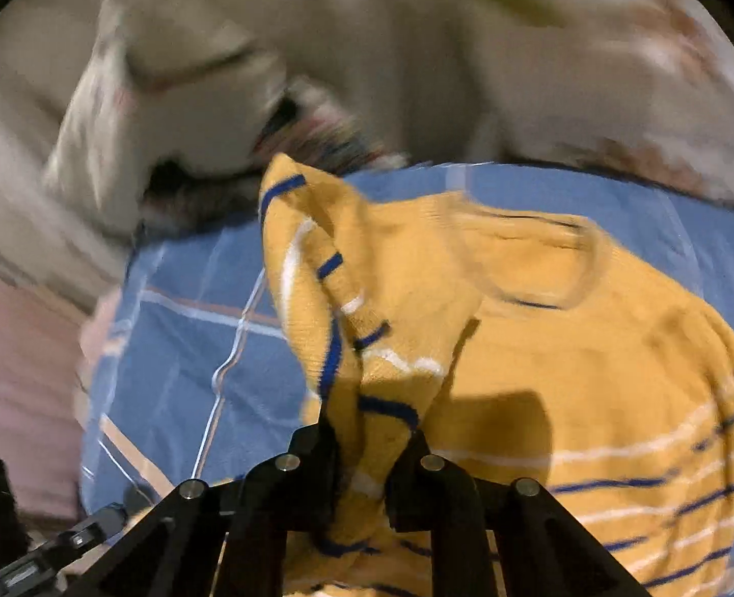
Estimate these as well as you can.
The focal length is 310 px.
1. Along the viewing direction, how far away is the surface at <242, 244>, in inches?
Close to 12.8 inches.
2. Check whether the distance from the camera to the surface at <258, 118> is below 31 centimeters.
Yep
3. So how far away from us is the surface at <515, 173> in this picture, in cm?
The depth is 24.1 centimeters.
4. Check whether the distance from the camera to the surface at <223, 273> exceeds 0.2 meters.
Yep
